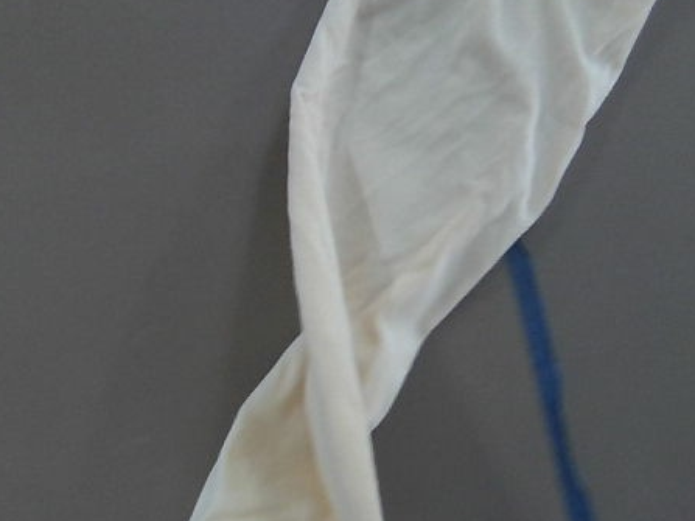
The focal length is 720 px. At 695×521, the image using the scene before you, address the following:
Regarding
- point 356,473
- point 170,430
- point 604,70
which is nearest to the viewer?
point 356,473

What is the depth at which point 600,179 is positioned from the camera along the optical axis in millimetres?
282

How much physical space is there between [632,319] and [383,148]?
116 millimetres

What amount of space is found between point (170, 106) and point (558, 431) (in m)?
0.182

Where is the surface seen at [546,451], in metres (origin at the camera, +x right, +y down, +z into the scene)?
(0.073, 0.070, 0.260)

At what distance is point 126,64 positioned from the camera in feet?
0.841

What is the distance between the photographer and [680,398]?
27.5 cm

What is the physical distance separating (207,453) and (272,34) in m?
0.149

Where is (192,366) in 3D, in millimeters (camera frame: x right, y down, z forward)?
(-52, 35, 241)

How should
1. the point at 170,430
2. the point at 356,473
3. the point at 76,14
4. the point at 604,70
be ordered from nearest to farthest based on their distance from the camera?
the point at 356,473 < the point at 170,430 < the point at 76,14 < the point at 604,70

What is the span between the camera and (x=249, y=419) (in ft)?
0.759

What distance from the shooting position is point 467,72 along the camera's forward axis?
27.0 cm

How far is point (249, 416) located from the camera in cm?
23.2

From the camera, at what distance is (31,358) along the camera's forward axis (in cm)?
23.4

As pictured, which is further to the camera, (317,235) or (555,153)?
(555,153)

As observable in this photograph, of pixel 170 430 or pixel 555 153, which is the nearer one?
pixel 170 430

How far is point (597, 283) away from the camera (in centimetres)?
27.6

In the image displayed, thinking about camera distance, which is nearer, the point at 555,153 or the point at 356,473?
the point at 356,473

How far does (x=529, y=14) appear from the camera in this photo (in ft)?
0.915

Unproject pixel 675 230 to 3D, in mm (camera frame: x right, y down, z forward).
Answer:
(130, -12, 286)

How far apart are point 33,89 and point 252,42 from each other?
0.251 ft

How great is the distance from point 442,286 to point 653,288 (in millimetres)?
91
